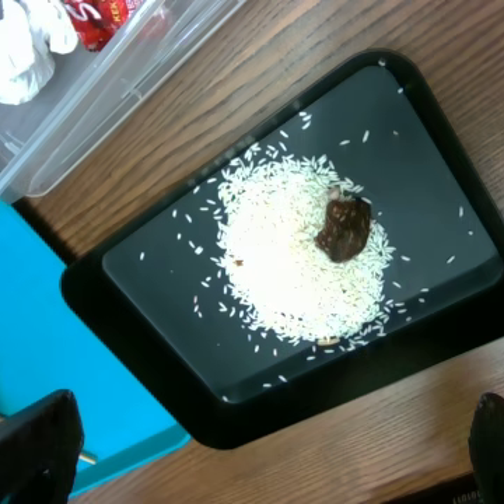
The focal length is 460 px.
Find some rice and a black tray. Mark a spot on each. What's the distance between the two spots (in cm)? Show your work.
Rice: pixel (307, 296), depth ≈ 33.0 cm
Black tray: pixel (185, 352), depth ≈ 37.3 cm
Offset in the image plane ≈ 10.9 cm
Depth offset = 37.3 − 33.0 = 4.3 cm
Total distance = √(offset in the image plane² + depth offset²) = √(10.9² + 4.3²) = 11.7 cm
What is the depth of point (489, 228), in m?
0.29
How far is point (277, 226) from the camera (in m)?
0.31
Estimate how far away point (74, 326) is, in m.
0.38
